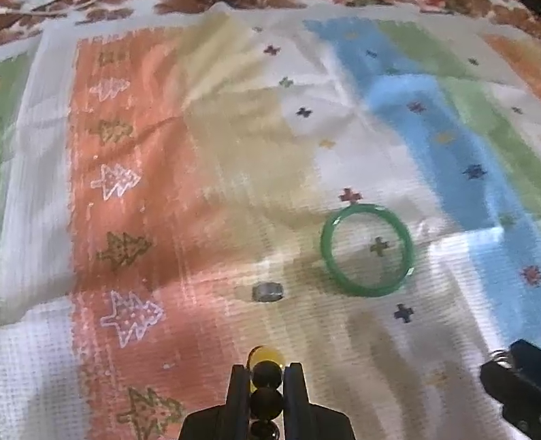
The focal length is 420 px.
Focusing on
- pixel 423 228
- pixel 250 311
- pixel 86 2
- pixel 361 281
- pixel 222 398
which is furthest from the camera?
pixel 86 2

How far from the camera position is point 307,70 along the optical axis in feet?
1.52

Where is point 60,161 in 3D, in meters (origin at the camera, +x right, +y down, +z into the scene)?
(-0.190, -0.059, 0.346)

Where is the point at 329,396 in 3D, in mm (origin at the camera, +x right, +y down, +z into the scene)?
(38, 113, 251)

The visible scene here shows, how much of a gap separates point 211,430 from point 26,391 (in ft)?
0.69

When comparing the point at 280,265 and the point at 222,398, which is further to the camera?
the point at 280,265

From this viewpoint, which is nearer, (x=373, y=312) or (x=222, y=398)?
(x=222, y=398)

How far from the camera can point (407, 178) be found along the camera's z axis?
373 millimetres

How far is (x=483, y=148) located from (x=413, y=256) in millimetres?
196

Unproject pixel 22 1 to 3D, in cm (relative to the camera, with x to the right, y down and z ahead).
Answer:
(-41.0, -38.7, 54.7)

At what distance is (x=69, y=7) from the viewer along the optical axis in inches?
21.24

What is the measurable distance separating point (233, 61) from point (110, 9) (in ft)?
0.82

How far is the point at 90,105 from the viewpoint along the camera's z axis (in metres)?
0.39

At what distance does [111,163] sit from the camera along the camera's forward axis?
0.35 metres

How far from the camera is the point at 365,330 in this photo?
282 millimetres

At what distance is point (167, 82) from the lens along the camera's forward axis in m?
0.43

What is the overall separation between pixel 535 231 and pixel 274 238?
259mm

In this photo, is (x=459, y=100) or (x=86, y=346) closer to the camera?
(x=86, y=346)

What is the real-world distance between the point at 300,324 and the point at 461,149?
0.27 m

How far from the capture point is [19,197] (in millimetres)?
319

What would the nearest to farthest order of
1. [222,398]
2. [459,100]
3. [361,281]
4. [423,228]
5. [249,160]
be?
[222,398]
[361,281]
[423,228]
[249,160]
[459,100]

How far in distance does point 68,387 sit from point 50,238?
12.4 cm

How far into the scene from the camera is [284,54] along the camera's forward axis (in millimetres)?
478
